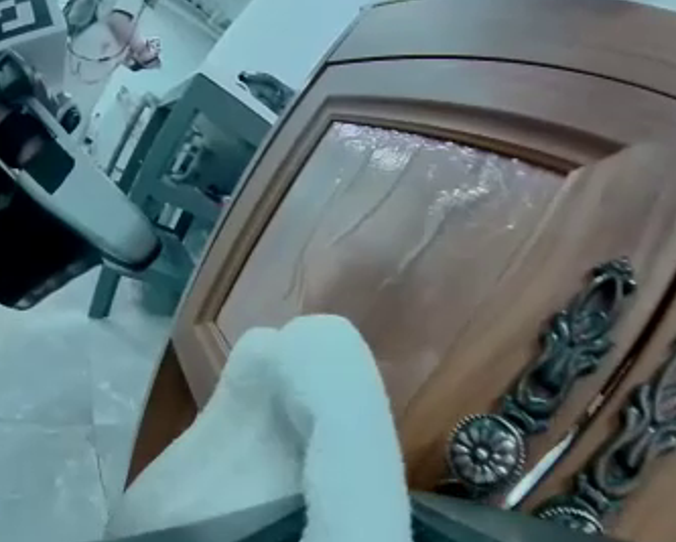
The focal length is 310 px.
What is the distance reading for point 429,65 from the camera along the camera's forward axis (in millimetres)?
178

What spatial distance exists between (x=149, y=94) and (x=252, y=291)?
1997 mm

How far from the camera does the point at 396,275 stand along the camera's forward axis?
0.146 meters

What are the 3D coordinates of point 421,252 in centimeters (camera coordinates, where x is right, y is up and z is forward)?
(3.9, 0.9, 14.2)

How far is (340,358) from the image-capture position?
0.096 metres

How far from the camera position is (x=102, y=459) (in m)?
0.458

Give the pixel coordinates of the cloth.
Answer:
[323, 486]

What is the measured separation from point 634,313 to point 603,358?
0.018 m

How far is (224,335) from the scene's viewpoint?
0.766 ft

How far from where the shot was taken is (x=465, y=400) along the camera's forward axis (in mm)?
100

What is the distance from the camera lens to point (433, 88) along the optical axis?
0.169 m

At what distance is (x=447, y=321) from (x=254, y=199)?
191 millimetres

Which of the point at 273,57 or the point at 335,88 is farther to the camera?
the point at 273,57

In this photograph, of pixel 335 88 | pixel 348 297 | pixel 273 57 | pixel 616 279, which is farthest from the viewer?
pixel 273 57

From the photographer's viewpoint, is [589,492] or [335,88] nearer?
[589,492]

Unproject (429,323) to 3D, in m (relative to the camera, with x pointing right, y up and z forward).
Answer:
(0.039, -0.022, 0.126)

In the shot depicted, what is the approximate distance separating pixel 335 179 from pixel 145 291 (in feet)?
4.125

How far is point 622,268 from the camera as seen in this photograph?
7.9cm
